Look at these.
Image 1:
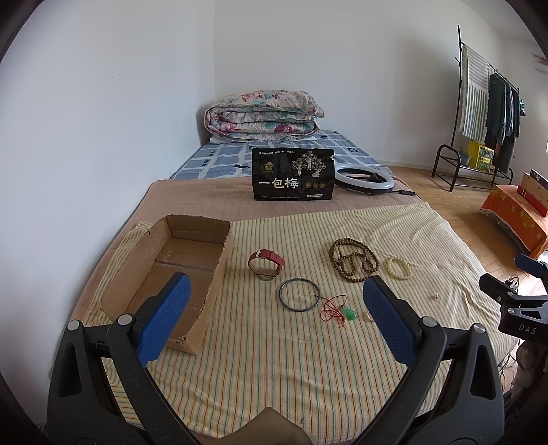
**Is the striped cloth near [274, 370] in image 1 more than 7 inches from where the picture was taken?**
Yes.

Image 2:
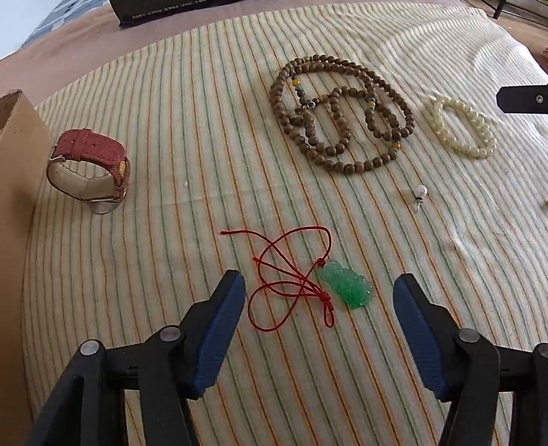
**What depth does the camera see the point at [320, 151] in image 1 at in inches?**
23 inches.

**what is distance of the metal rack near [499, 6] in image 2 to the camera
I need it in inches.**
37 inches.

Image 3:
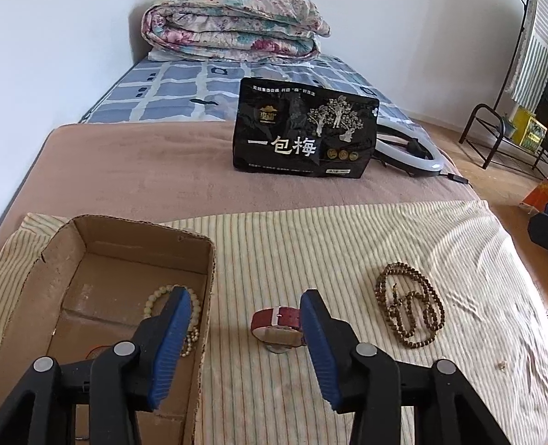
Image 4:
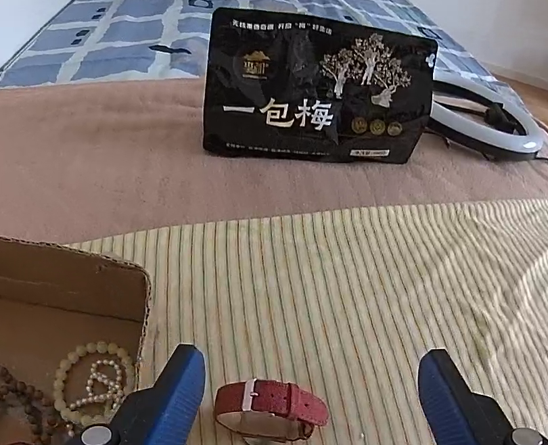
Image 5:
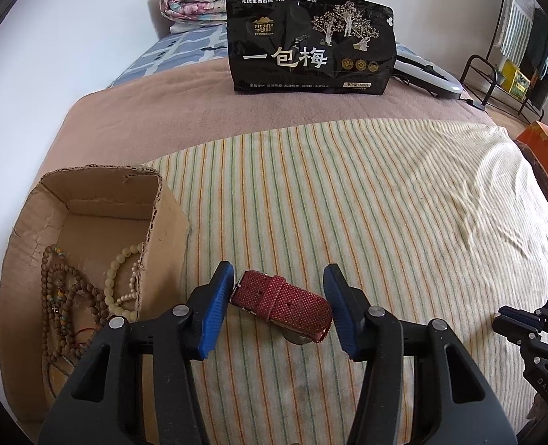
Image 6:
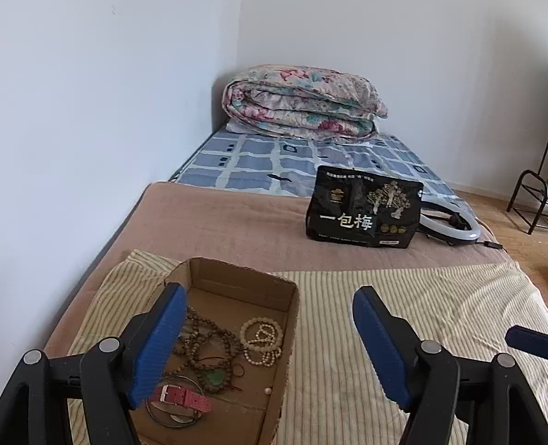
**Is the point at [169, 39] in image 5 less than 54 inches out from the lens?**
Yes.

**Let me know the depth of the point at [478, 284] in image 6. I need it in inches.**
19 inches.

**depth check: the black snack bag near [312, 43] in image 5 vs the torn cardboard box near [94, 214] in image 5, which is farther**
The black snack bag.

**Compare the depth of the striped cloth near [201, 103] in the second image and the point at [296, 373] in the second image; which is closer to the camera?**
The point at [296, 373] in the second image.

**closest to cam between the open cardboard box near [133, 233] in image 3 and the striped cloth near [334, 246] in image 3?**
The open cardboard box.

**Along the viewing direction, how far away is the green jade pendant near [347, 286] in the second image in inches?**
6 inches.

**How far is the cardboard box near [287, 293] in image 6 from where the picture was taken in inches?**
15 inches.

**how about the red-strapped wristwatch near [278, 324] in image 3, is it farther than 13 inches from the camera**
No.

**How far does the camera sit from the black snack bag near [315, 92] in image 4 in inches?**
16 inches.

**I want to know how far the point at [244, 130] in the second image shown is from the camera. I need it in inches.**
8 inches.

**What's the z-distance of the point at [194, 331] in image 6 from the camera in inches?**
14 inches.

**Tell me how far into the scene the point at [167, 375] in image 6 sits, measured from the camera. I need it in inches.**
11 inches.

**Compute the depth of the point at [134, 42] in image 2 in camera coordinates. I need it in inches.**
11 inches.

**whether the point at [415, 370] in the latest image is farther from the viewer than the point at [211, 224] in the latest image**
No.

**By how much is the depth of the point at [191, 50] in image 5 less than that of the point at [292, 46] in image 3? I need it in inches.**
22 inches.

